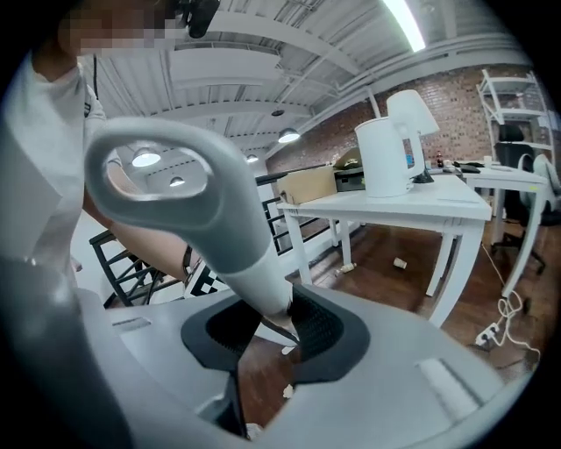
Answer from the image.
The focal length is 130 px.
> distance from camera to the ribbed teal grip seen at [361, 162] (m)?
No ribbed teal grip in this image.
> Where in the image do you see the grey loop grip, and how far from the camera (in m)?
[174, 189], 4.48 m
> Determine whether point [280, 138] or point [157, 185] is closer to the camera.
Point [280, 138].
> From the camera, how far is point [291, 165] (m)?
~5.27 m.
